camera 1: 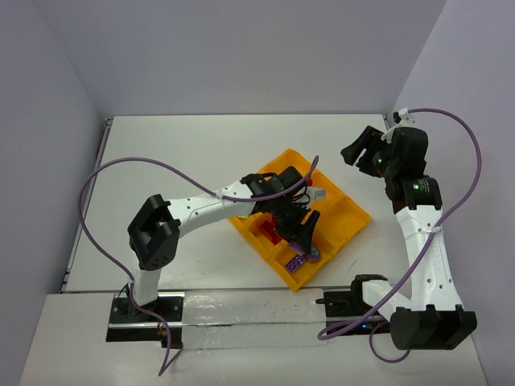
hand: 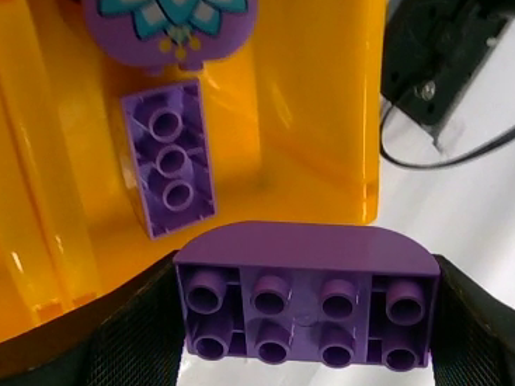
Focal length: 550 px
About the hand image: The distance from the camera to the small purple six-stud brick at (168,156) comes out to two hundred twenty-nine millimetres.
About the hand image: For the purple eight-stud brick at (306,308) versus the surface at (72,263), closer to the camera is the purple eight-stud brick at (306,308).
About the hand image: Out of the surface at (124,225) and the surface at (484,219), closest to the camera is the surface at (124,225).
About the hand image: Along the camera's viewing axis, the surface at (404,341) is one hundred twenty-four millimetres out.
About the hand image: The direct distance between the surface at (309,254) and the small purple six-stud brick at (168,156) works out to one hundred eighteen millimetres.
